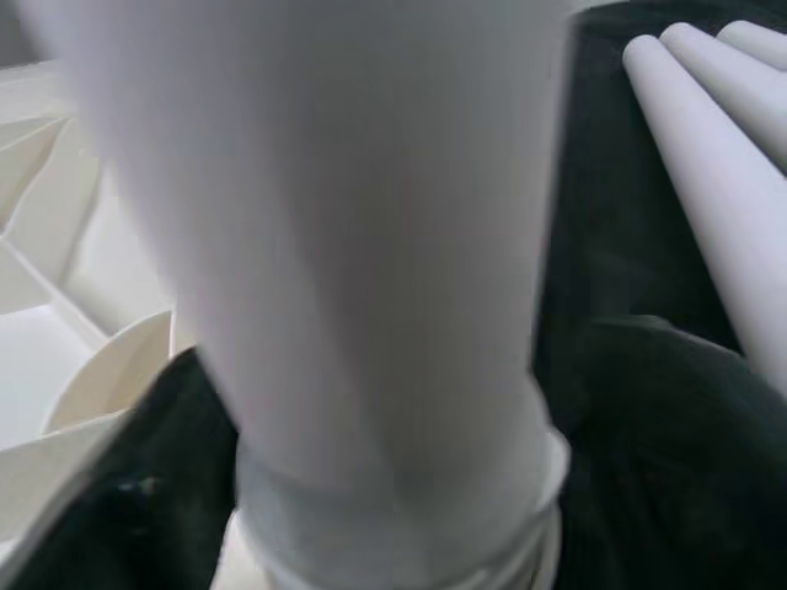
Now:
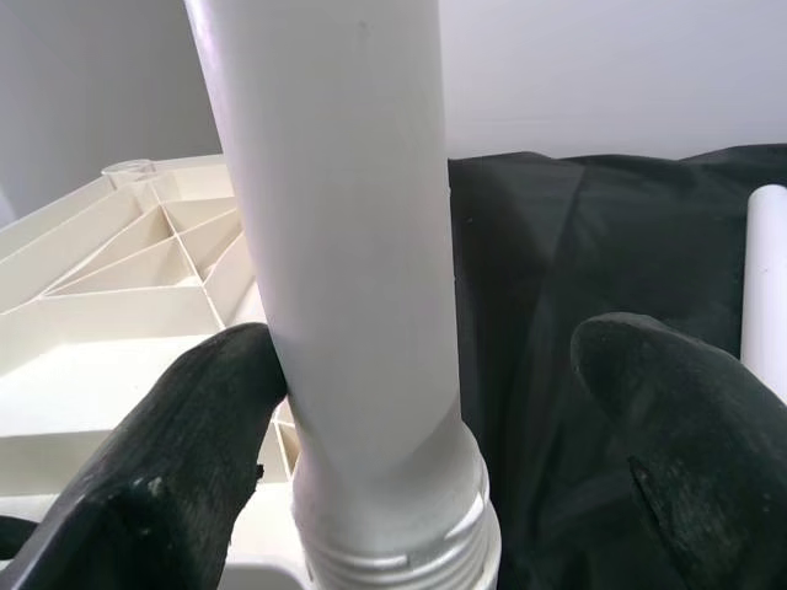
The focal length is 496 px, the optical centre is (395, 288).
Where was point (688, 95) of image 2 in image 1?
out of view
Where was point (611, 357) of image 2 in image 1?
on the gripper
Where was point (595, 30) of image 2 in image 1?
out of view
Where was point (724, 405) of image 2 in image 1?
on the gripper
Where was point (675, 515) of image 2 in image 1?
on the gripper
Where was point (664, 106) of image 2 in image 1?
out of view
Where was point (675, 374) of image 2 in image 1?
on the gripper
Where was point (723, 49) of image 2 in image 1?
out of view
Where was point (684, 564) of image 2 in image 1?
on the gripper
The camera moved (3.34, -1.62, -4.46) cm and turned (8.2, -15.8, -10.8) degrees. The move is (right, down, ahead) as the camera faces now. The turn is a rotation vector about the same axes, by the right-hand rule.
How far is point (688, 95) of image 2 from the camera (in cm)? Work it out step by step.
Same point in image 1: out of view, so can't triangulate
Estimated depth ≈ 42.4 cm
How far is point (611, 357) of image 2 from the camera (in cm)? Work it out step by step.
Same point in image 1: it moves with the camera, so can't triangulate
Estimated depth ≈ 8.6 cm
